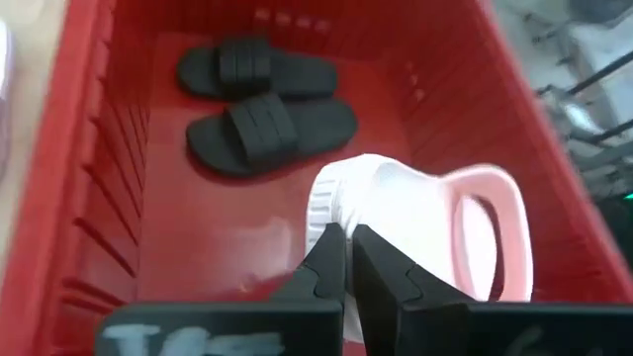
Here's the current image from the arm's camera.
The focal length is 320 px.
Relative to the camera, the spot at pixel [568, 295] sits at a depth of thirty-one centimetres.
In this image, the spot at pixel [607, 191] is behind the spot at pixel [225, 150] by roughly one hundred seventy-two centimetres.
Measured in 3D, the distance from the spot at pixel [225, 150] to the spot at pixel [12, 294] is twenty-eight centimetres.
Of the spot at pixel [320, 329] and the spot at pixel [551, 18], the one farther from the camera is the spot at pixel [551, 18].
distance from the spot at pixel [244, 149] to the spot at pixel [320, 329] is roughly thirty-seven centimetres
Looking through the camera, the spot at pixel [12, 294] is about fourteen centimetres away.
